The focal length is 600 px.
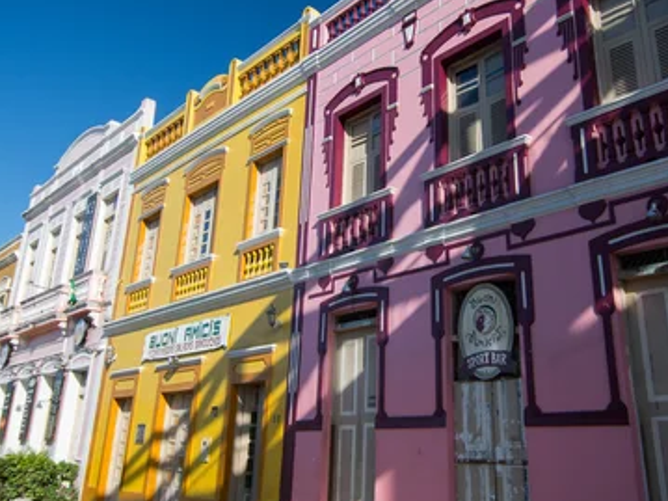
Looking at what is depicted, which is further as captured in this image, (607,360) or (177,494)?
(177,494)

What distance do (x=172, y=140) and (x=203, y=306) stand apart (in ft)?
16.0

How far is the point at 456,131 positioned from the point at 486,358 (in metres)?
3.01

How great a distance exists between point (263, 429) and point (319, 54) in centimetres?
609

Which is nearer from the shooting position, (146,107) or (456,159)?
(456,159)

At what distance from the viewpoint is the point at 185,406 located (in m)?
11.3

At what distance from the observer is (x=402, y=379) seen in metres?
7.28

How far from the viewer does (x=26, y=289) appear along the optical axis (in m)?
19.2

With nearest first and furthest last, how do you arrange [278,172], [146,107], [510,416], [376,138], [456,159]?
[510,416] < [456,159] < [376,138] < [278,172] < [146,107]

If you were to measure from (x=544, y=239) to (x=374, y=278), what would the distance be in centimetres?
258

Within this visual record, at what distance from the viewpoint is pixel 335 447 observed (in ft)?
26.8

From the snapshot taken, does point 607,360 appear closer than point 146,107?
Yes

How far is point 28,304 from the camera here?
56.9 ft

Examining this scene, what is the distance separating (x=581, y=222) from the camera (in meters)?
5.81

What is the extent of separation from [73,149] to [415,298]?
15.0 meters

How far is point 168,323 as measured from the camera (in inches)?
476

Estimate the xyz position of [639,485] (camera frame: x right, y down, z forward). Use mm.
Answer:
(2590, 1994, 4875)

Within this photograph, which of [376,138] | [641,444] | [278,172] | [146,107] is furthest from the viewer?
[146,107]

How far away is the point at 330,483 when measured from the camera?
8.10 m

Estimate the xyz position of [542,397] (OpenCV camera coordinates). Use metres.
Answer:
(2.06, 1.45, 5.77)

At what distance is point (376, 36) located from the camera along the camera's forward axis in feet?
30.5

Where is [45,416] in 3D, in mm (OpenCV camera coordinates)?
(-6768, 3923, 15421)

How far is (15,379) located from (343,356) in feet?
40.2
